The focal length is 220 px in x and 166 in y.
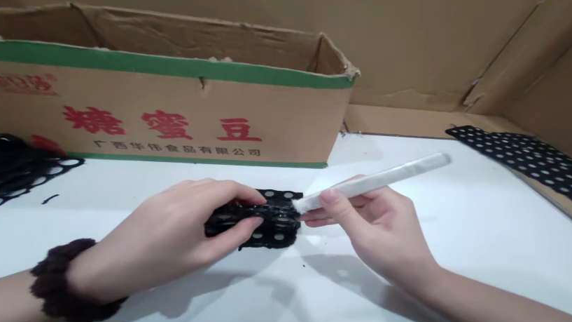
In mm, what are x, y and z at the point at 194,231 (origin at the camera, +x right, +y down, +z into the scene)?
(-56, 57, 134)

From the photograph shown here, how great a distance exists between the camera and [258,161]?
1.055 feet

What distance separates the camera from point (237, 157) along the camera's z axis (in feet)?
1.030

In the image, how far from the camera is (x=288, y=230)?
22.6cm

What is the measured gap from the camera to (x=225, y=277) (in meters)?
0.182

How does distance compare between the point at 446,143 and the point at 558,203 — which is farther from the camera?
the point at 446,143

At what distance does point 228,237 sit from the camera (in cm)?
15.4

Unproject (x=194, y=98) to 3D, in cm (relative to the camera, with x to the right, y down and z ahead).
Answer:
(-9.1, -8.2, 24.6)

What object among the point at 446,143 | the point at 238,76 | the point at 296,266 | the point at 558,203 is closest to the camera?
the point at 296,266

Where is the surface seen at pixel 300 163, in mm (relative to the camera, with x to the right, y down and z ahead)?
(22, 7, 328)

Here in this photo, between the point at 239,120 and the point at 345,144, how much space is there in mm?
219

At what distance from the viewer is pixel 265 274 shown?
7.24 inches

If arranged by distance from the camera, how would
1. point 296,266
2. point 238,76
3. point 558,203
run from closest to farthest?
1. point 296,266
2. point 238,76
3. point 558,203

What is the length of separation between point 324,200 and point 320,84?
153 millimetres

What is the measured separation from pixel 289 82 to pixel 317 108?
1.77 inches

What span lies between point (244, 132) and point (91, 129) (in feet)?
0.580

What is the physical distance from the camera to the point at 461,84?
0.518 meters

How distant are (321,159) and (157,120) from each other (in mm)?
210

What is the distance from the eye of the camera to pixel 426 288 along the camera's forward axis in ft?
0.392

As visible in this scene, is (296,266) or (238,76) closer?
(296,266)

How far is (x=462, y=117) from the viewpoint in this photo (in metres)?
0.537

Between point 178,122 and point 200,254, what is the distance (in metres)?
0.201
